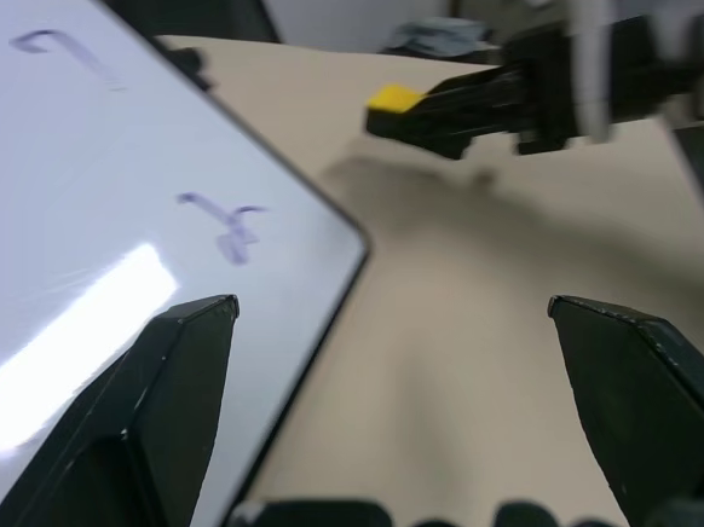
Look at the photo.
[request] In this picture, how far from the camera is the point at x=636, y=314?
[reply] approx. 7.9 centimetres
[request] How far off is the point at x=353, y=374 from the point at x=453, y=409?
[reply] approx. 4.1 centimetres
[request] Find the depth of the point at x=453, y=409.
[reply] approx. 17.9 centimetres
[request] Is it more than 42 centimetres from the camera to the point at x=353, y=374?
[reply] no
